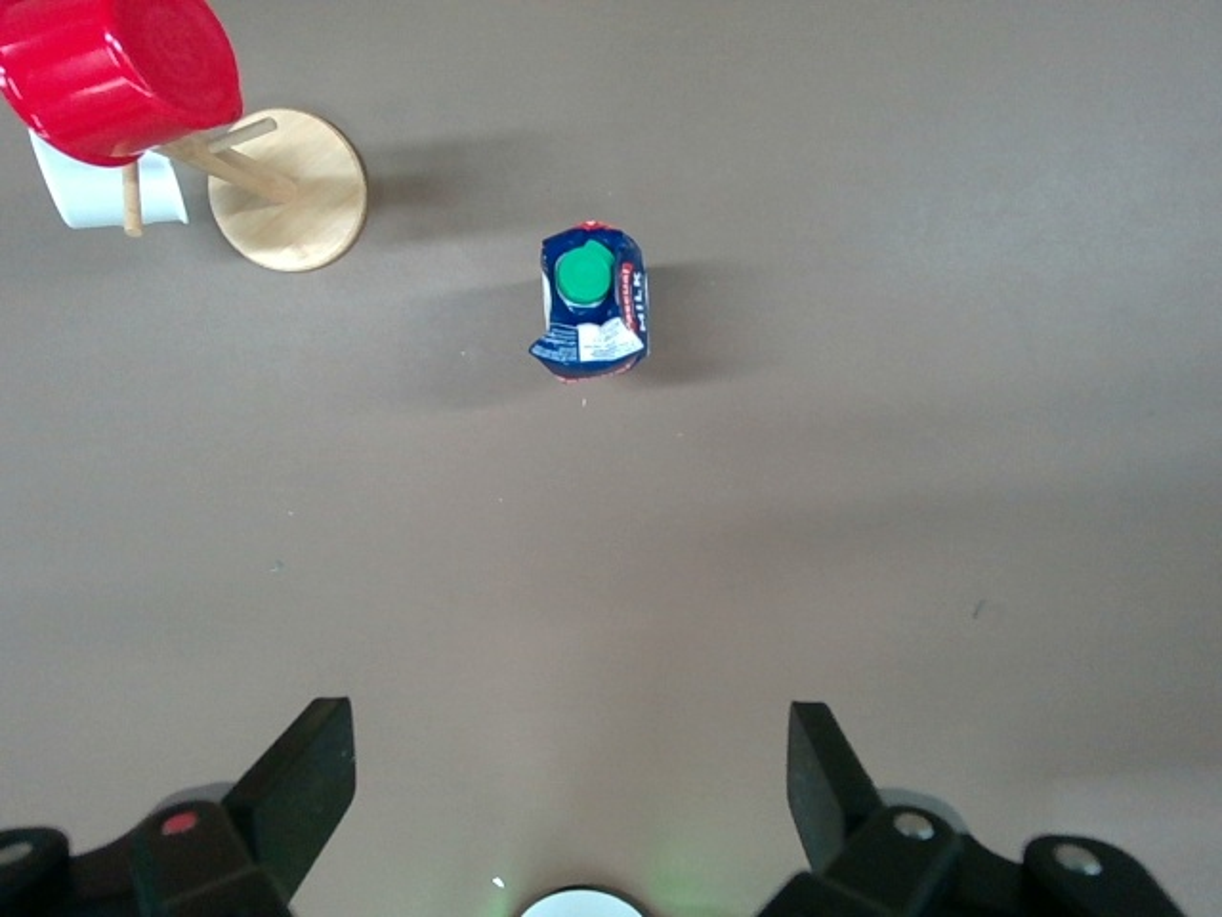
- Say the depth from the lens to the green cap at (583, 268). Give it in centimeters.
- About 41.8 centimeters
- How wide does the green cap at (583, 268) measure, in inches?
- About 1.2 inches
